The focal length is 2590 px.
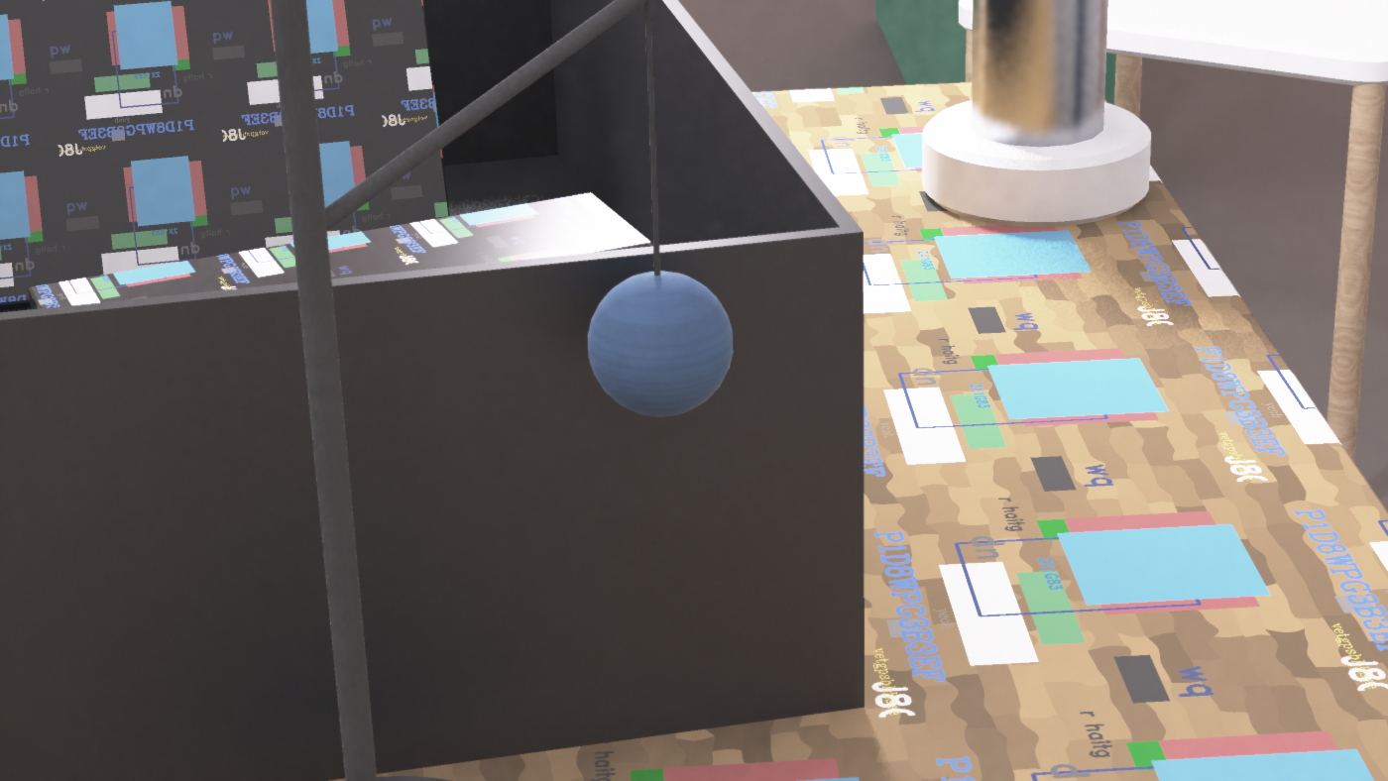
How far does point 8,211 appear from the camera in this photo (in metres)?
1.133

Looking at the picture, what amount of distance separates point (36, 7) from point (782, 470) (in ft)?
1.625

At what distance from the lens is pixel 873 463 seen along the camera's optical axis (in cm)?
104.1

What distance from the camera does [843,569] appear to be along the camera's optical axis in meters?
0.845

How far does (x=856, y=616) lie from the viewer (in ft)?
2.798

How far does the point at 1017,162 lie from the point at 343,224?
1.110 ft

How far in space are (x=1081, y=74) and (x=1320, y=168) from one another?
219.8cm

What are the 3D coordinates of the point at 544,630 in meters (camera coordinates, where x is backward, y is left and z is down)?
(-0.830, 0.048, 0.077)

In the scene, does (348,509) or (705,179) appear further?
(705,179)

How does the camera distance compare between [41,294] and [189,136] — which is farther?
[189,136]

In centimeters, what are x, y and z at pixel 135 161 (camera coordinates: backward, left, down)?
(-114.5, 24.8, -10.2)

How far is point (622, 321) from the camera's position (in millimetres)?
743

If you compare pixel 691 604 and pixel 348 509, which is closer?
pixel 348 509

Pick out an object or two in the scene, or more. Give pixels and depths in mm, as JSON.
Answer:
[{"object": "ball", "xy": [660, 344], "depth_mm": 739}]

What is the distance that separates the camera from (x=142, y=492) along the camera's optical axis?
2.566 feet

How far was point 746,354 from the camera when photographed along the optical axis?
2.646 feet

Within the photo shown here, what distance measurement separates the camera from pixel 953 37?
3286mm

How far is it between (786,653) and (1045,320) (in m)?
0.365
